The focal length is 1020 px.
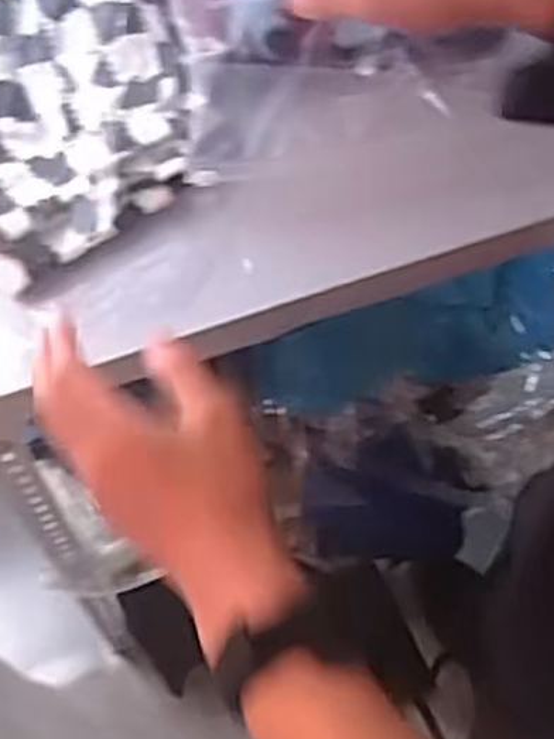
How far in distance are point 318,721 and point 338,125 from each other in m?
0.350

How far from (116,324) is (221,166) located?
0.111m

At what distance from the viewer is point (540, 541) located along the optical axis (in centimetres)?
52.6

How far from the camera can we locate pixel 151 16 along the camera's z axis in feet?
2.187

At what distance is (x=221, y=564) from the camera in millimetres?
441

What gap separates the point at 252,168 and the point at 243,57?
0.077m

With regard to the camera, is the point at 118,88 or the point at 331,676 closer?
the point at 331,676

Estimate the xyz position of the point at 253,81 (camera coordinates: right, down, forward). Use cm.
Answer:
(-1.5, -18.1, 62.8)

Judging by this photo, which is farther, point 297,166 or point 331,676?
point 297,166

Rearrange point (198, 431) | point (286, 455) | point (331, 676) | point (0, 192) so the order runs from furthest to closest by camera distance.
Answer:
point (286, 455), point (0, 192), point (198, 431), point (331, 676)

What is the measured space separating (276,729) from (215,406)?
0.476 feet

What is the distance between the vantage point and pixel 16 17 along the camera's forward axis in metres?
0.670

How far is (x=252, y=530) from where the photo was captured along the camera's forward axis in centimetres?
44.7

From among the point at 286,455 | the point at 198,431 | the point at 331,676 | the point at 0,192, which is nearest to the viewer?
the point at 331,676

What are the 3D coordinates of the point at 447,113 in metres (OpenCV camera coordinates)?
(0.102, -0.154, 0.605)

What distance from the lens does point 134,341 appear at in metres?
0.590

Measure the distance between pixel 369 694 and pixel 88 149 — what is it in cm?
35.8

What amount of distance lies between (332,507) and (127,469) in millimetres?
449

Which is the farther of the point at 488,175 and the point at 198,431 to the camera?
the point at 488,175

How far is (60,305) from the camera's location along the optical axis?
593 millimetres

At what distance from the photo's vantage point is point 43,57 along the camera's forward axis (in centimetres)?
65.3

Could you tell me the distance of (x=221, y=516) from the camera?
448 mm

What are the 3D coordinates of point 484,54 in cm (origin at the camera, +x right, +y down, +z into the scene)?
(12.8, -19.6, 62.3)
